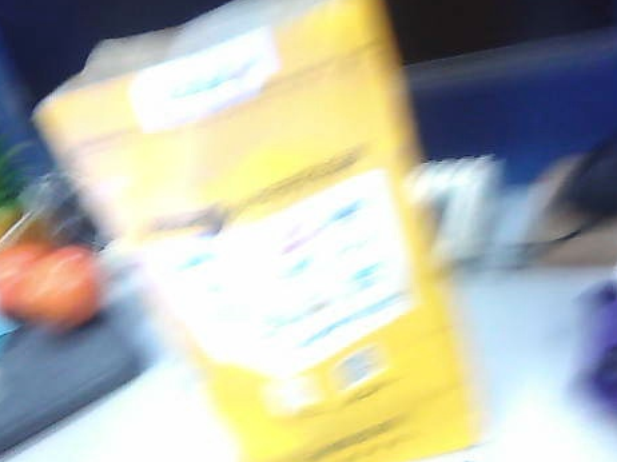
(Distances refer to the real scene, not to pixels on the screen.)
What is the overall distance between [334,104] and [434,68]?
28.0 centimetres

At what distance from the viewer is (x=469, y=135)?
669 mm

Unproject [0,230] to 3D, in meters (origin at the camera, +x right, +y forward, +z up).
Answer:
(-0.363, 0.702, 0.001)

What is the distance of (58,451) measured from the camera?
0.47 meters

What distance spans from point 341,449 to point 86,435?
23.1 cm

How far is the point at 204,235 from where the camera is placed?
0.907ft

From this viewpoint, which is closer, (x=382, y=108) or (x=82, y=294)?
(x=382, y=108)

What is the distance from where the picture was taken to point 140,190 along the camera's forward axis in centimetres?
26.8

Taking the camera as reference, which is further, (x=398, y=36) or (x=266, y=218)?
(x=398, y=36)

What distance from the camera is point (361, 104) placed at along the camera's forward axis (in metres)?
0.27

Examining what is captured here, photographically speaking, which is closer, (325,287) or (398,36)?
(325,287)

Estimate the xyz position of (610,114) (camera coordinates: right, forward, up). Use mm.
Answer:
(292, 606, 113)

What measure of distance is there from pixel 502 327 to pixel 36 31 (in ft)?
1.80

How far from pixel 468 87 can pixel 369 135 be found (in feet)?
1.33

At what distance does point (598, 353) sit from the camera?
369 mm

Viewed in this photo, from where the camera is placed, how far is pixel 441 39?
50.1 cm

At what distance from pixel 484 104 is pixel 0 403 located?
0.54 m

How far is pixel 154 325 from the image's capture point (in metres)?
0.61

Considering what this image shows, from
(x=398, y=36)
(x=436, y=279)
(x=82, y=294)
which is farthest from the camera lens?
(x=82, y=294)

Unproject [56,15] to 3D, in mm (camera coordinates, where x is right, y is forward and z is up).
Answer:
(-259, 618, 222)

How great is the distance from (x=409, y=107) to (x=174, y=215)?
45.8 centimetres

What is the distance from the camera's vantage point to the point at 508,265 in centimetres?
55.5

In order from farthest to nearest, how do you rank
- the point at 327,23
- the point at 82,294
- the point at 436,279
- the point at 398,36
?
the point at 82,294
the point at 398,36
the point at 436,279
the point at 327,23
